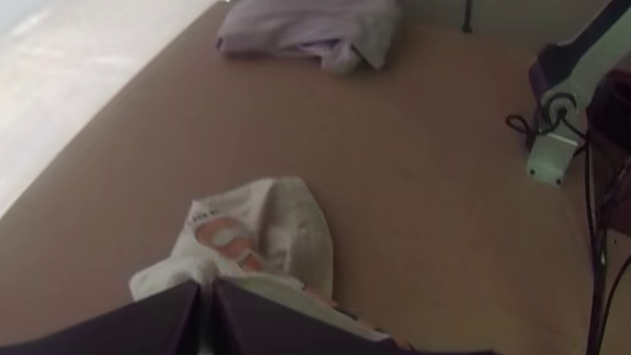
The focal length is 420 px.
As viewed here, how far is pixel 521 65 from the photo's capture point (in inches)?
25.63

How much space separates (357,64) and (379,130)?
0.510 ft

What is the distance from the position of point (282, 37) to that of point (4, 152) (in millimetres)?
570

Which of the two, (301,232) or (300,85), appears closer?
(301,232)

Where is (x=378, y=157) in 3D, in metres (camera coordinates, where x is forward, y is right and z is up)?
(0.529, 0.080, 0.024)

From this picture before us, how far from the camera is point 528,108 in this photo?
58.0 centimetres

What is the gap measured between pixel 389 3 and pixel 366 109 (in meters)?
0.232

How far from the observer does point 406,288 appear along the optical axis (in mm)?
414

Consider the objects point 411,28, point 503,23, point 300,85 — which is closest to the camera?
point 300,85

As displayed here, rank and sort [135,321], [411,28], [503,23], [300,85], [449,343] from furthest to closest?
[503,23], [411,28], [300,85], [449,343], [135,321]

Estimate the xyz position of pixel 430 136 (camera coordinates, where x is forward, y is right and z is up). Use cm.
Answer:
(55.0, 15.5, 5.3)

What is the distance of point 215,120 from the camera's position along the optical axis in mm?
593

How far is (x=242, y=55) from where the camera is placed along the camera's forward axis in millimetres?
702

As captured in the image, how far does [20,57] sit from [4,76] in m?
0.050

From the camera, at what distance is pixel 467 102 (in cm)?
59.3

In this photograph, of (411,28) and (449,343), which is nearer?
(449,343)

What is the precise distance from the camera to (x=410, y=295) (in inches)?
16.07

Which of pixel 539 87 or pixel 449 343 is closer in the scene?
pixel 449 343

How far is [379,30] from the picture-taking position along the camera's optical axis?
25.74 inches

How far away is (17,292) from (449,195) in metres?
0.536

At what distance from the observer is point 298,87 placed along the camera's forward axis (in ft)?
2.073

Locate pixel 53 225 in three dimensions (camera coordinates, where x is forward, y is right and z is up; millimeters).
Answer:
(479, -342, -65)

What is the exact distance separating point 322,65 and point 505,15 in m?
0.874
